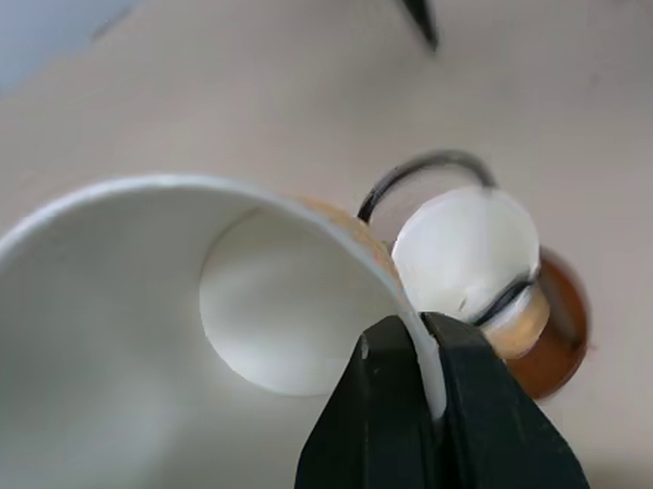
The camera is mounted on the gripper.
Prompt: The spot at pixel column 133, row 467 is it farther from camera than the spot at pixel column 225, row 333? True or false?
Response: False

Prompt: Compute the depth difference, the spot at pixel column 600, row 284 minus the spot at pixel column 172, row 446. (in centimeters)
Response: 20.4 cm

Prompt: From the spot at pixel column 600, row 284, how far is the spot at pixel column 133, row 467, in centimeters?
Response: 29.1 cm

